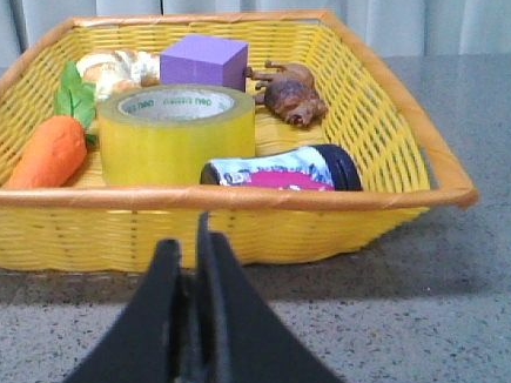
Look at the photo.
(1) If a loop walks image rows from top to bottom, which of the toy carrot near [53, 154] or the purple block near [202, 59] does it hit first?
Solution: the purple block
(2) Measuring horizontal pixel position from the image's left edge, is the purple block near [202, 59] farther from that edge than the toy carrot?
Solution: yes
(3) From the camera's view, the tape is not on which side of the toy carrot: left or right?
Solution: left
(4) Which side edge, right or left, would the tape leave the frame through if it took the shortest horizontal path out?
Solution: left
(5) In a 1x2 grid whose cells are indexed by increasing x, which cell contains the basket near [1, 221], column 1 or column 0?
Solution: column 0
